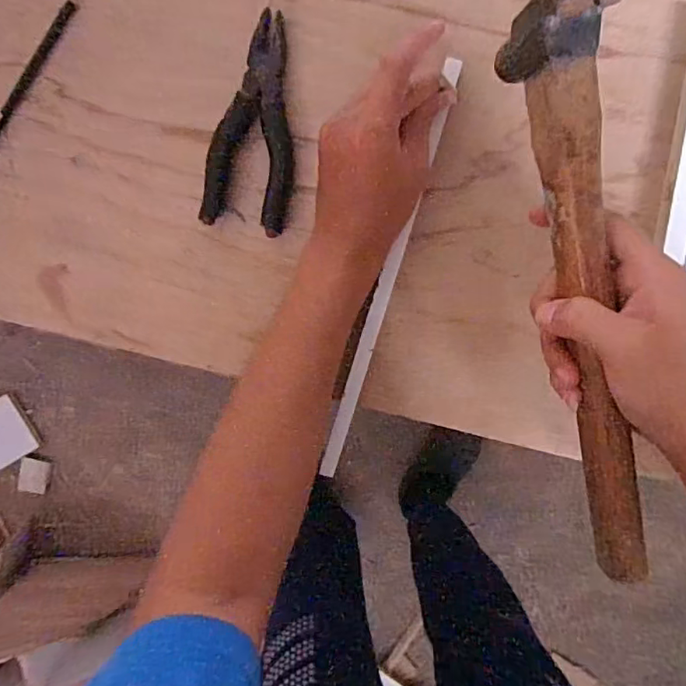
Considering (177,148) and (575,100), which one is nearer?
(575,100)

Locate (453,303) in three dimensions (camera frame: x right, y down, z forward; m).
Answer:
(0.083, -0.030, 0.416)

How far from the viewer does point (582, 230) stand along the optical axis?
0.906 ft

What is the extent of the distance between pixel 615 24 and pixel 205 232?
31.6cm

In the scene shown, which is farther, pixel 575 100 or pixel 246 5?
pixel 246 5

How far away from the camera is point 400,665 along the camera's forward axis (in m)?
1.216

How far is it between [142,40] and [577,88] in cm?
29.9

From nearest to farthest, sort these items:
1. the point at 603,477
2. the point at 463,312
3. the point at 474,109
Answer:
the point at 603,477
the point at 474,109
the point at 463,312

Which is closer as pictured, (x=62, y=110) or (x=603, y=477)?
(x=603, y=477)

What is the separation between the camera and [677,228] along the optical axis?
0.366 metres

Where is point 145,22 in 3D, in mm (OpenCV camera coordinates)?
(-138, -224, 386)

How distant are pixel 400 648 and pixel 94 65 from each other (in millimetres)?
1251

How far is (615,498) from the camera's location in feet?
0.988

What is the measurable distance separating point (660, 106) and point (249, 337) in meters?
0.328

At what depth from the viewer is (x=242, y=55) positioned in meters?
0.382

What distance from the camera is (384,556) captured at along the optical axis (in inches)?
49.98

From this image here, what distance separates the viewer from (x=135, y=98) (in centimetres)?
40.1

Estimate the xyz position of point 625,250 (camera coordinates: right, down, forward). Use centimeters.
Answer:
(14.4, -4.7, 28.2)

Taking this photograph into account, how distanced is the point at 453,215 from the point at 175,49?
0.751ft

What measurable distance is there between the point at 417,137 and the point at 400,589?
1157 mm

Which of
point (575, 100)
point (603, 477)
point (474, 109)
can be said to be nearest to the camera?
point (575, 100)

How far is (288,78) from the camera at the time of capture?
38.1 cm

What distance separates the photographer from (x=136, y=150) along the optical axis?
16.07 inches
